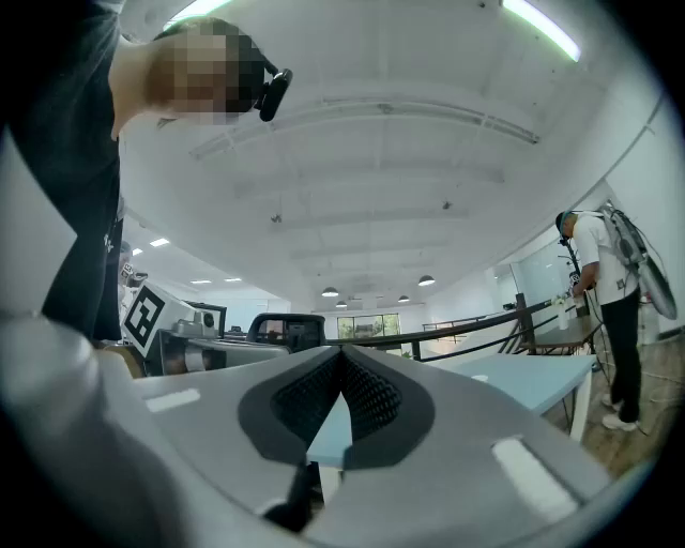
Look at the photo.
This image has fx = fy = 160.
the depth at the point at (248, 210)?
130.9 inches.
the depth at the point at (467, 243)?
159.5 inches.
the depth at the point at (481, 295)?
146.0 inches.
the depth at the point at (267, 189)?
113.3 inches.
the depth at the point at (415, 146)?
85.4 inches.
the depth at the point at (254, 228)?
152.8 inches.
